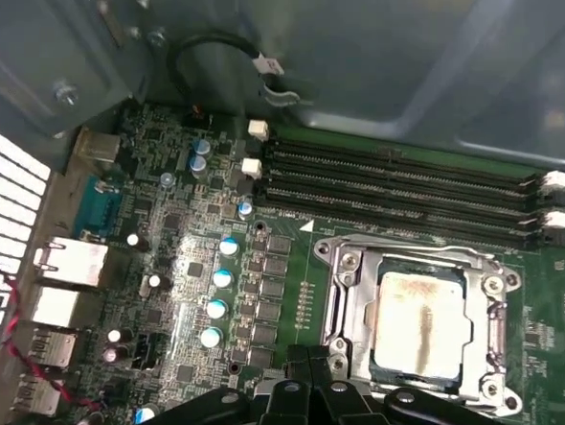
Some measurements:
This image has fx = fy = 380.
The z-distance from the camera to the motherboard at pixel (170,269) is 179 mm.
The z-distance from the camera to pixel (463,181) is 195 mm.
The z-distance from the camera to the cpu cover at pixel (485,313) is 174 mm.
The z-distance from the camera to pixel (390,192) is 192 mm.
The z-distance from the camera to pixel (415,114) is 179 mm.
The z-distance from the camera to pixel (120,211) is 185 mm.
